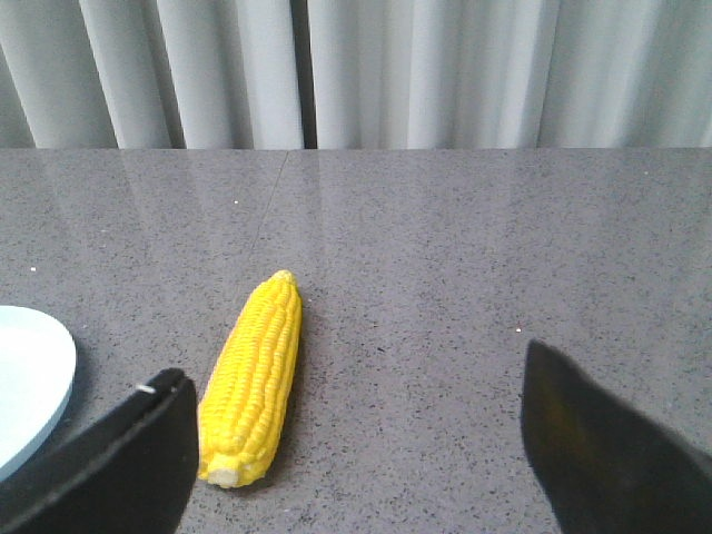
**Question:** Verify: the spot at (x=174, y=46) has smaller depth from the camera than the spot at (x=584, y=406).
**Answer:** no

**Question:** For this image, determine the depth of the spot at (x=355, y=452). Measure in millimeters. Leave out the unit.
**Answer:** 331

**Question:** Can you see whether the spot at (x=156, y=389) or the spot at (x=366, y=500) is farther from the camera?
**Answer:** spot at (x=366, y=500)

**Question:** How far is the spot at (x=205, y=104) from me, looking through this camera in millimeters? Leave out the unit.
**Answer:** 691

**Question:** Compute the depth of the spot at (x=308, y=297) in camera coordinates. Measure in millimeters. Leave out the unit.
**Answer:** 453

